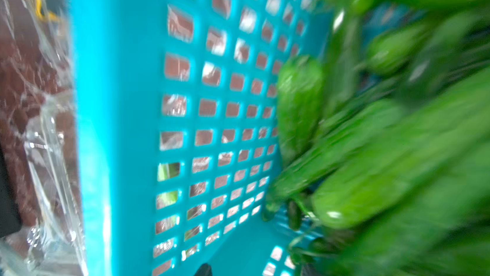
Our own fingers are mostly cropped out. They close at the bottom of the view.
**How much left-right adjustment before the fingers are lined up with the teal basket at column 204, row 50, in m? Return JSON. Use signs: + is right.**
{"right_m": -0.019}

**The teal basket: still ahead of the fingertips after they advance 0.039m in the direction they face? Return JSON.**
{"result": false}

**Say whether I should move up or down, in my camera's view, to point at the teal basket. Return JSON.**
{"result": "up"}

